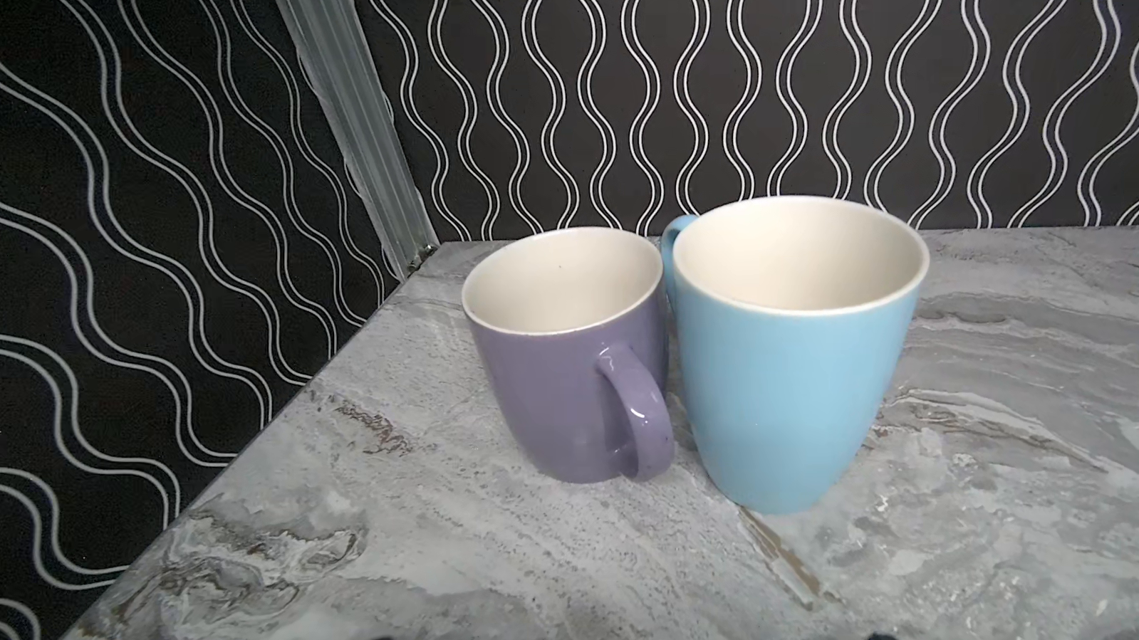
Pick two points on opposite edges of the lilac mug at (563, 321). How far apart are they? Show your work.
Physical size ≈ 11.5 cm
Edges: (558, 230), (574, 482)
Apparent size = √((574 - 558)² + (482 - 230)²) = 253 px
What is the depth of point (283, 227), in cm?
37.4
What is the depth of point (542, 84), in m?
0.415
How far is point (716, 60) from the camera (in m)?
0.386
